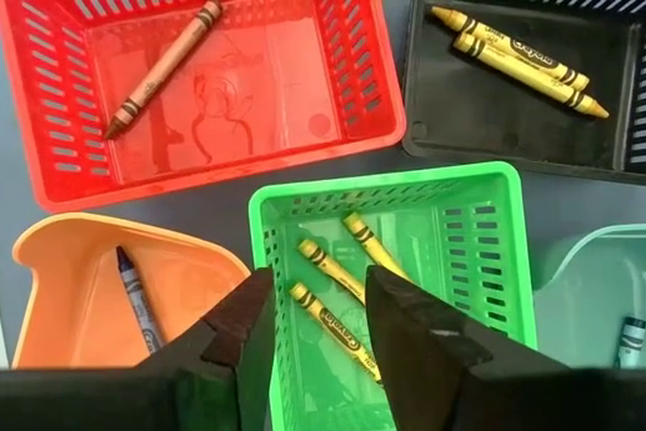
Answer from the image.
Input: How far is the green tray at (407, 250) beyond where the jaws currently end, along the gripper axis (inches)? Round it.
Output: 4
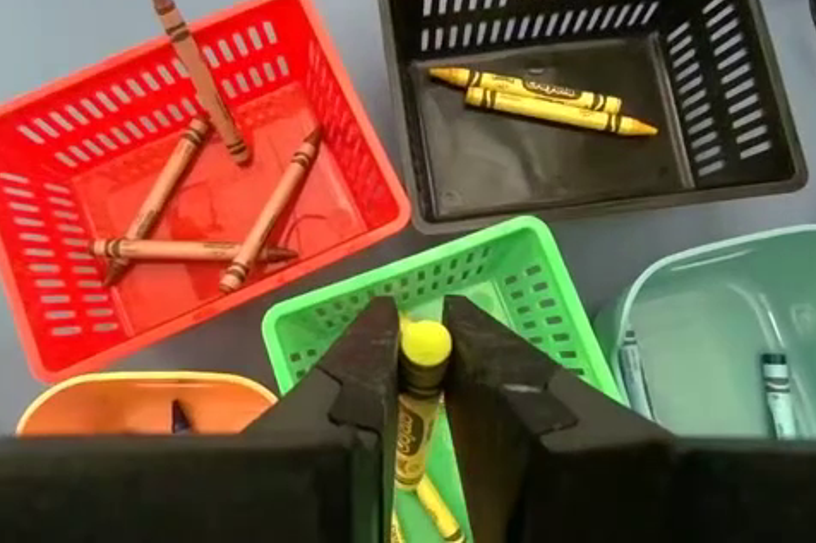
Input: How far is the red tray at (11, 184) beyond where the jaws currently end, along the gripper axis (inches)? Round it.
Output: 5
